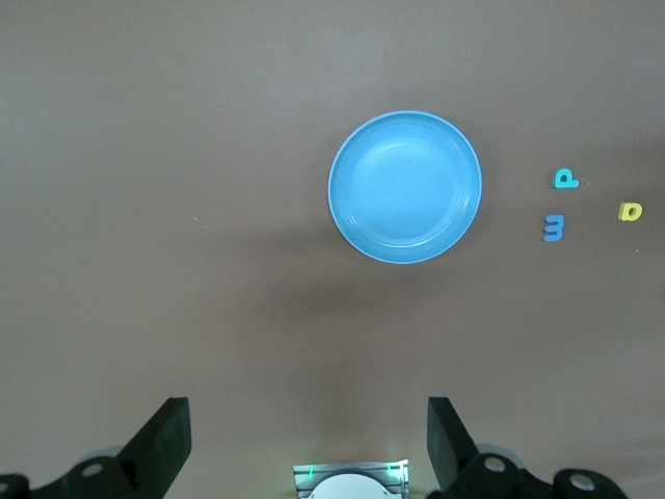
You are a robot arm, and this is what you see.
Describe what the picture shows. A round blue plate and three small letter-shaped pieces, two in shades of blue and one yellow, lie on a plain grey-brown surface, with black gripper parts and a partly visible white rounded object at the bottom edge.
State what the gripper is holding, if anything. Nothing visible between its fingers
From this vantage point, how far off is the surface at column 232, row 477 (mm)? 681 millimetres or so.
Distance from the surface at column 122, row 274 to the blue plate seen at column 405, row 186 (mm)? I'd say 423 millimetres.
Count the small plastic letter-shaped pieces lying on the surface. Three
